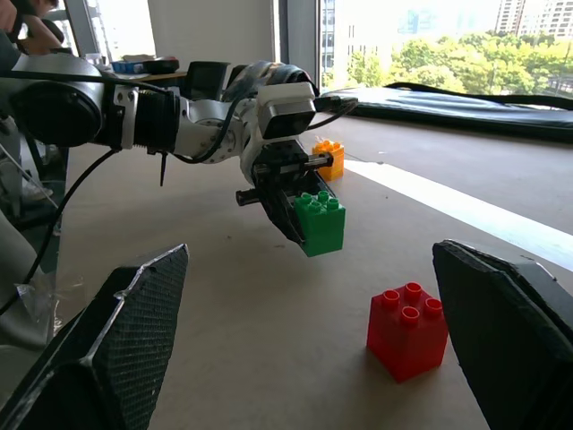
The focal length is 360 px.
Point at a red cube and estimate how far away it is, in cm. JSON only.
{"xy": [407, 331], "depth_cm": 17.4}
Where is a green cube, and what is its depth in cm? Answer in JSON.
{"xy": [321, 222], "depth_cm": 27.0}
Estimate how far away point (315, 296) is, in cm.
25.0
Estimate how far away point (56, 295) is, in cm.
26.5
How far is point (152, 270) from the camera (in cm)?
8.0
